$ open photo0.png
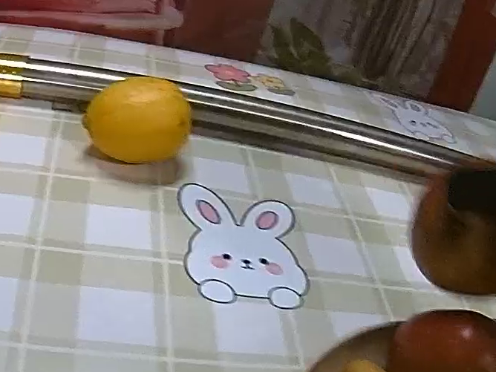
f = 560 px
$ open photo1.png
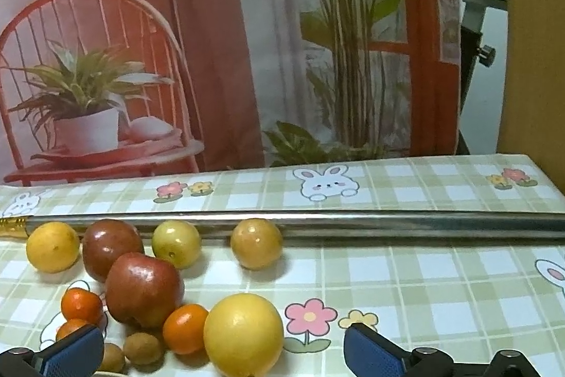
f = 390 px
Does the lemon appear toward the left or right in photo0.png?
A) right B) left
B) left
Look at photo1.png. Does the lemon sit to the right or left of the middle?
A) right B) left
B) left
